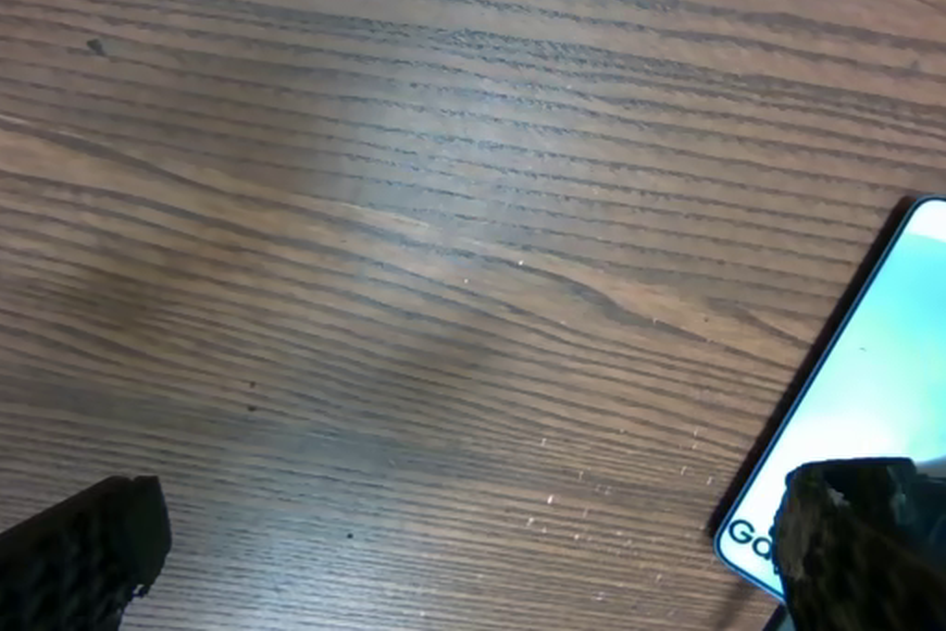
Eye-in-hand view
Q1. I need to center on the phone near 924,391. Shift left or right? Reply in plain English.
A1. To center on the phone near 924,391, the arm must translate right.

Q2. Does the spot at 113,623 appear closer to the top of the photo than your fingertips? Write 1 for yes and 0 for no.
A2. 0.

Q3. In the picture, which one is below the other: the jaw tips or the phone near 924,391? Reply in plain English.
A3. The jaw tips appear below the phone near 924,391 in the picture.

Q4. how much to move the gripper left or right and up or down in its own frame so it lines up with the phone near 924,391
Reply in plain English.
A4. To line the gripper up with the phone near 924,391 in its own frame, it should move 18.9 centimeters to the right and 6.3 centimeters down.

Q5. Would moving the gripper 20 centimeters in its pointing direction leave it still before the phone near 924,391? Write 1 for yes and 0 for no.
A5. 0

